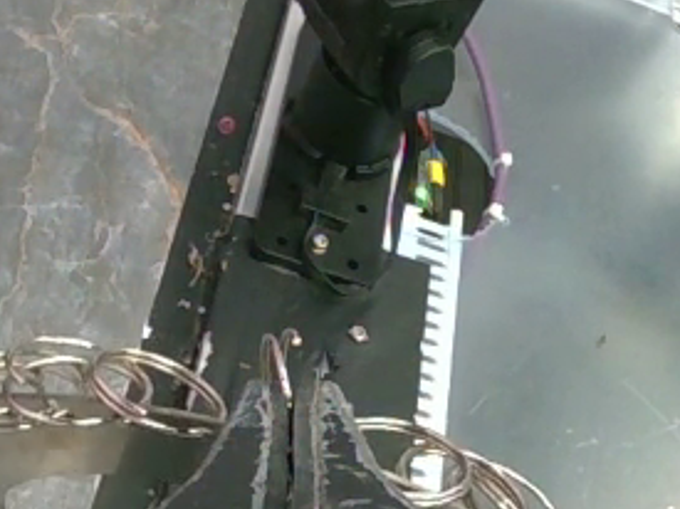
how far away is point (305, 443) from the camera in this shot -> About 11.5 centimetres.
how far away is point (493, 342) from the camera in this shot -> About 57.9 centimetres.
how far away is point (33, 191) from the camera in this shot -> About 53.6 centimetres.
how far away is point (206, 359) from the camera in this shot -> About 51.4 centimetres.
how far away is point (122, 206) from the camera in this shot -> About 55.1 centimetres.
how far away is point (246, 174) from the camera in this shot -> About 59.1 centimetres.
